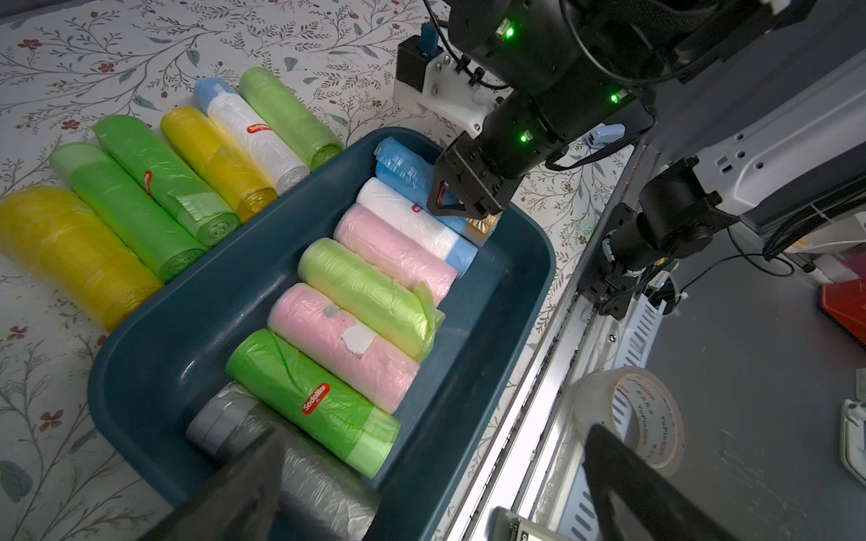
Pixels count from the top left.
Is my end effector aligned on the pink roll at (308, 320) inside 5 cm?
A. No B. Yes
A
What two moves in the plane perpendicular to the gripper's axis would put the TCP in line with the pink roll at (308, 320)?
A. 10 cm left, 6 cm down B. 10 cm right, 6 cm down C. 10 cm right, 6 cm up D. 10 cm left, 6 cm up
A
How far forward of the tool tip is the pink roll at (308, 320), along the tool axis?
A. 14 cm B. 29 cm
A
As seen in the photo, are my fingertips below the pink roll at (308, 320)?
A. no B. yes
B
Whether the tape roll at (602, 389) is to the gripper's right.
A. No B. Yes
B
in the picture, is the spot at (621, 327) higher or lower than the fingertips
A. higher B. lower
A
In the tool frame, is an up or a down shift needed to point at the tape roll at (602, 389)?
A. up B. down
B
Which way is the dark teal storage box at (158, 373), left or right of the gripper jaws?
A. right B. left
B
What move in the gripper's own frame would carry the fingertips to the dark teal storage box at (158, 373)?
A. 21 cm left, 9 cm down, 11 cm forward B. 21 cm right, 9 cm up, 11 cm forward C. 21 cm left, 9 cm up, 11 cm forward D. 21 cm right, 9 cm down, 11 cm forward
A
